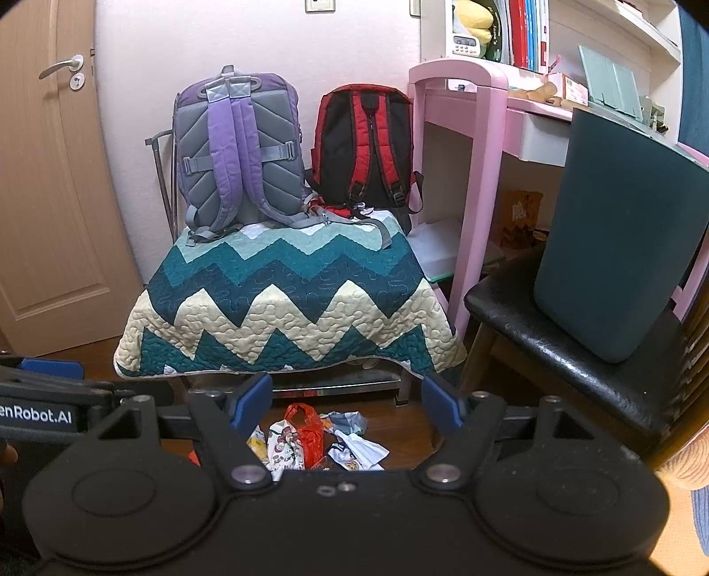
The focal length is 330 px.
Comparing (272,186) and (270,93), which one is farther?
(272,186)

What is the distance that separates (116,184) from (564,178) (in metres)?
1.180

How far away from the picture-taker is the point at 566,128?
1.219 ft

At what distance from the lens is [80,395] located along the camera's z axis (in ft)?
0.270

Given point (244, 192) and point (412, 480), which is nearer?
point (412, 480)

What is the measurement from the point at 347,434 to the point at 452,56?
0.938 m

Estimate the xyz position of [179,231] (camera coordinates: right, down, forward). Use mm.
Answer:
(-525, -217, 906)

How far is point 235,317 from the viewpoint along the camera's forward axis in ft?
1.940

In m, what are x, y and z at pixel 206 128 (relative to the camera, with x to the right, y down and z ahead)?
(-0.330, -0.398, 0.634)

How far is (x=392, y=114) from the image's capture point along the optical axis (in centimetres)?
78.6

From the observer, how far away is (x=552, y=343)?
1.277 feet

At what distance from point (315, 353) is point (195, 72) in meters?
0.848

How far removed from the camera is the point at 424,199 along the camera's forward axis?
1000 mm

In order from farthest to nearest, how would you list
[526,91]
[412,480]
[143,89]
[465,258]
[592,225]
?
[143,89] → [465,258] → [526,91] → [592,225] → [412,480]

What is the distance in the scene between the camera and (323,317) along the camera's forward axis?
61.3 centimetres

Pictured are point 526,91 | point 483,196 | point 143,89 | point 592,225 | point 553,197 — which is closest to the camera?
point 592,225

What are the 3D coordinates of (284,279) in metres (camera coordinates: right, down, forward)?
(-0.127, -0.043, 0.634)

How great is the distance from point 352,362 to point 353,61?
82.2 centimetres

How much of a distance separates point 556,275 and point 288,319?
46.0 centimetres

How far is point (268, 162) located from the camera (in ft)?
2.381

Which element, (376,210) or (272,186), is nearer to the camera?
(272,186)

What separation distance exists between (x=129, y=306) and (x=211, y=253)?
0.555m

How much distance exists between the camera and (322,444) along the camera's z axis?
0.697 m
